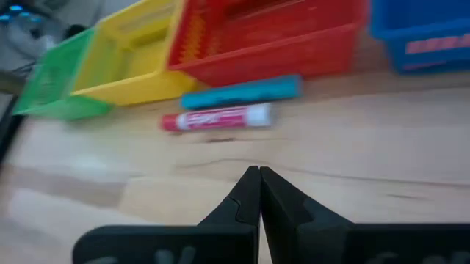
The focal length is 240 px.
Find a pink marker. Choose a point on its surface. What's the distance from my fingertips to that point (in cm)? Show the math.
Where the fingertips would meet: pixel (258, 173), depth ≈ 10.9 cm
Pink marker: pixel (250, 116), depth ≈ 19.4 cm
Ahead = object depth − fingertip depth = 19.4 − 10.9 = 8.5 cm
Right of the fingertips ≈ 0.2 cm
Down from the fingertips ≈ -3.2 cm
Distance = √(ahead² + right² + down²) = √(8.5² + 0.2² + (-3.2)²) = 9.1 cm
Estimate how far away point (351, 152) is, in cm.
16.2
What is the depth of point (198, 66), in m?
0.189
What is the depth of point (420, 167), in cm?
14.1
